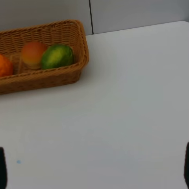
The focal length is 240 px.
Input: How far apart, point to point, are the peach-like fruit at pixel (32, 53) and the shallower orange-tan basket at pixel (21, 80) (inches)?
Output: 3.7
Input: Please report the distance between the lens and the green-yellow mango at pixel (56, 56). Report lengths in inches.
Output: 19.7
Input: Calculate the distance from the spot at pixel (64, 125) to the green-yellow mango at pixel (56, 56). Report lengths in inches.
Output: 5.8
